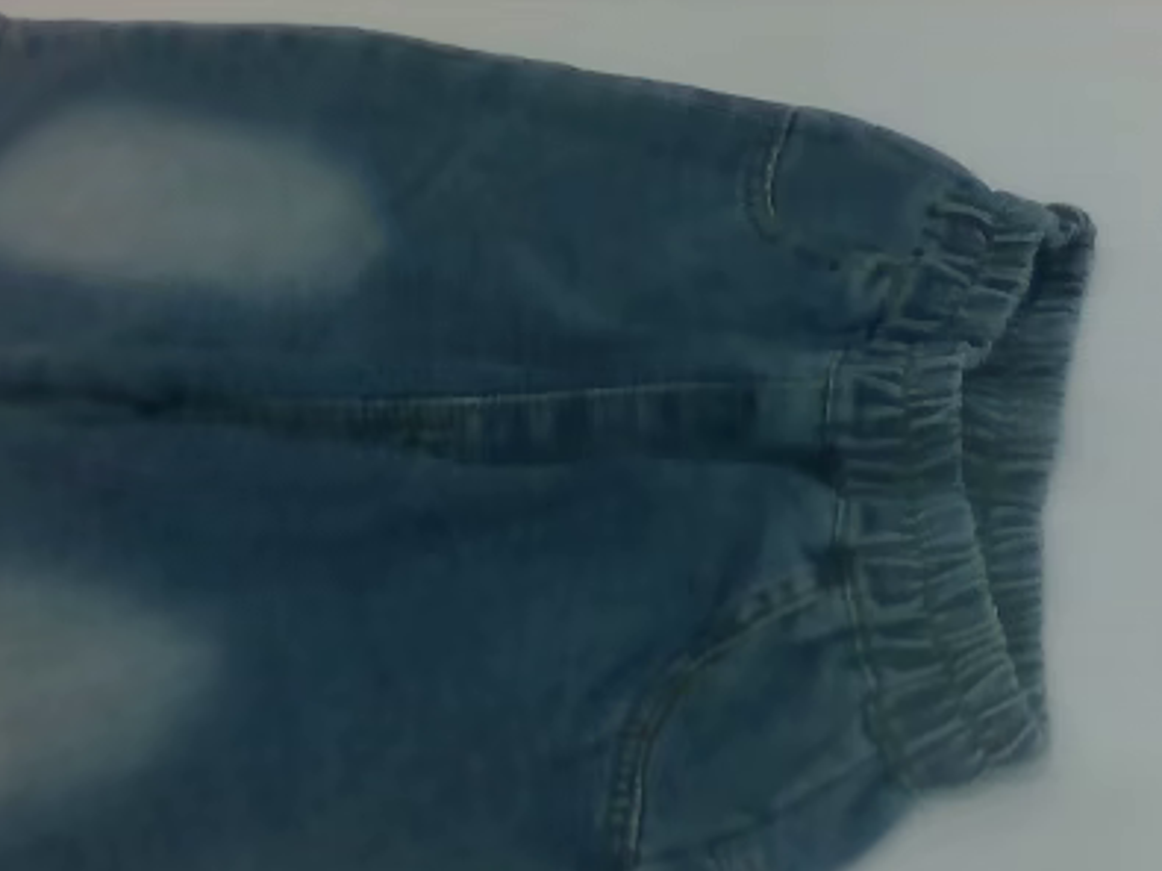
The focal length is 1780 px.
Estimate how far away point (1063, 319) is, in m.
0.588
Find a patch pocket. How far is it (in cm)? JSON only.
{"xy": [751, 719], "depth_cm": 50.4}
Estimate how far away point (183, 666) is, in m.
0.540
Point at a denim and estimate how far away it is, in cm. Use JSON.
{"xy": [457, 542], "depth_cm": 55.6}
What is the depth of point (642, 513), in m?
0.551
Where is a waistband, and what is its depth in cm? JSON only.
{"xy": [948, 401], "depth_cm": 55.4}
